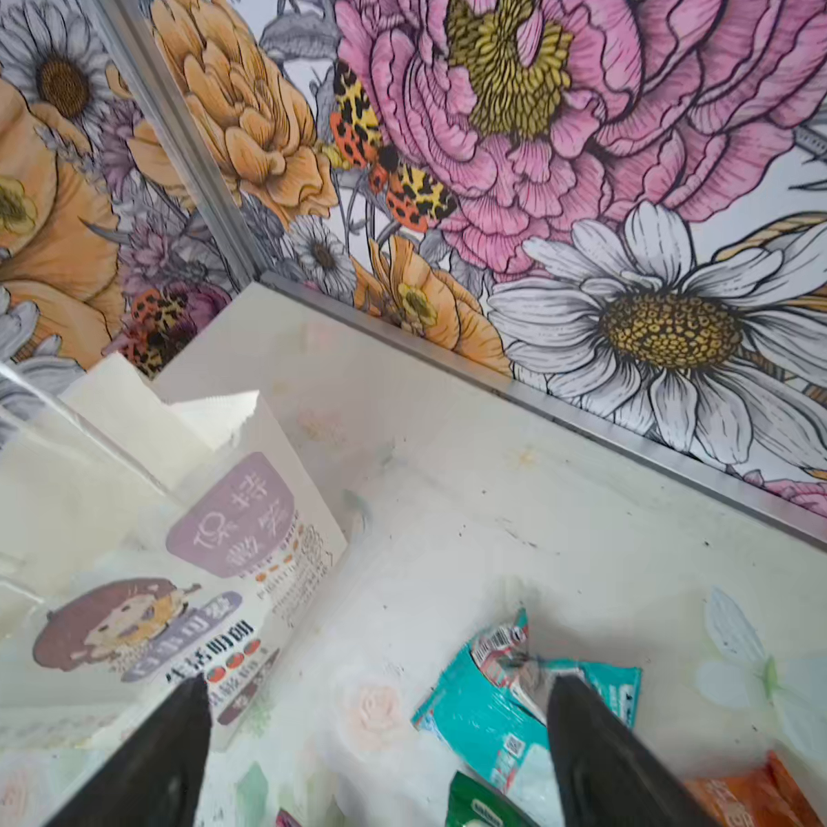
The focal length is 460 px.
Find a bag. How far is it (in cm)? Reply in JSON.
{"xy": [164, 558], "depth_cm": 26.0}
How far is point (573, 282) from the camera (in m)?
0.407
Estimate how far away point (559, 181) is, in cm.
34.9
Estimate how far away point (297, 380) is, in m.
0.629
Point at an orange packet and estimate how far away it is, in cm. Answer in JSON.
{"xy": [757, 799], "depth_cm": 29.3}
